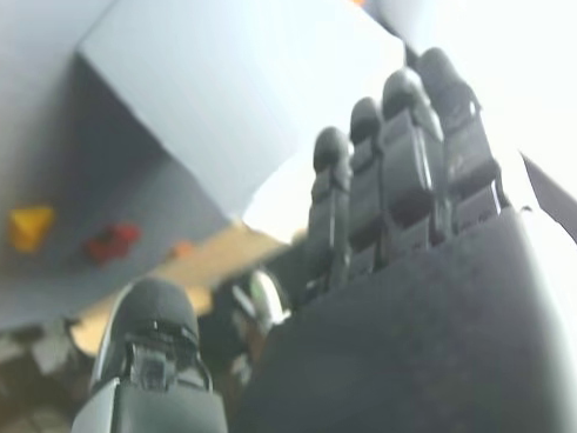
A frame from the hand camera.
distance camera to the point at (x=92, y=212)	44 cm
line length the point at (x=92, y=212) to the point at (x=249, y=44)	29 cm
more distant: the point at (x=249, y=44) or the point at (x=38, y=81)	the point at (x=38, y=81)
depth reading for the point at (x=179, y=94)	25 cm
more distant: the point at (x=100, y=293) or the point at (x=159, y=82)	the point at (x=100, y=293)
